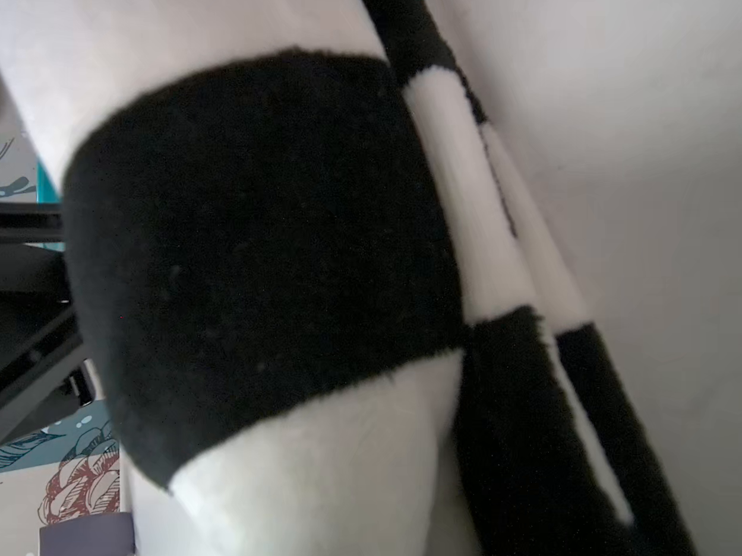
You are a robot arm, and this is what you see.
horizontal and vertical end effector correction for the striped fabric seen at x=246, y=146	0.6 in to the left and 3.1 in up
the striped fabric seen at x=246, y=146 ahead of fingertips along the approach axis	0.3 in
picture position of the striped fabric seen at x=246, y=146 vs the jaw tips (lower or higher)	higher
